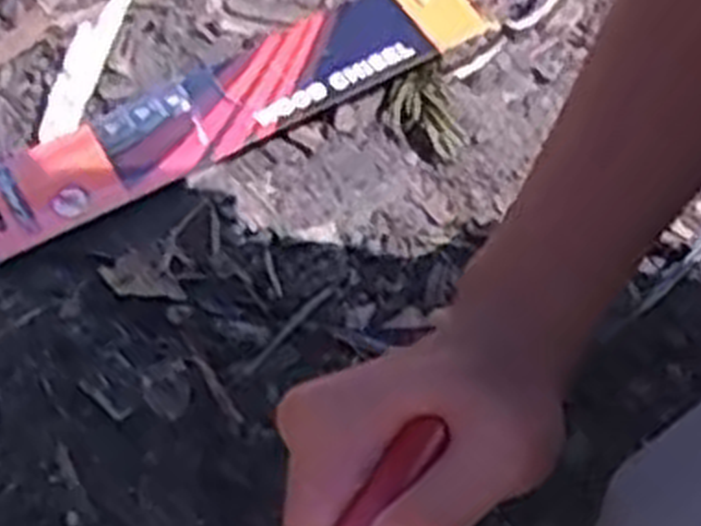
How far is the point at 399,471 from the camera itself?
35.9cm

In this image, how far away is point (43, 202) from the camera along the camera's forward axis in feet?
2.213

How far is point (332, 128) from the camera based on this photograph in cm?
75.3

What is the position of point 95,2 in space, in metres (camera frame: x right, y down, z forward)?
(-0.164, -0.165, 0.757)

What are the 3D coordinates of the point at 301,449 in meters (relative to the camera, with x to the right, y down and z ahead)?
(-0.016, 0.059, 0.368)

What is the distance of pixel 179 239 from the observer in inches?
26.62

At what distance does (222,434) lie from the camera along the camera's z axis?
62.7 cm

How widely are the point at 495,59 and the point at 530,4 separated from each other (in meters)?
0.061

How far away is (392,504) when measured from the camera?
0.349 metres

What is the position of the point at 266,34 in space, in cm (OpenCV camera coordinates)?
(-5.6, -14.6, 76.9)

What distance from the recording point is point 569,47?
0.795 metres

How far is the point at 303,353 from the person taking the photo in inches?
26.06

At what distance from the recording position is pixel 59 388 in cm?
63.8

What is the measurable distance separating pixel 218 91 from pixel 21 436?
240 millimetres
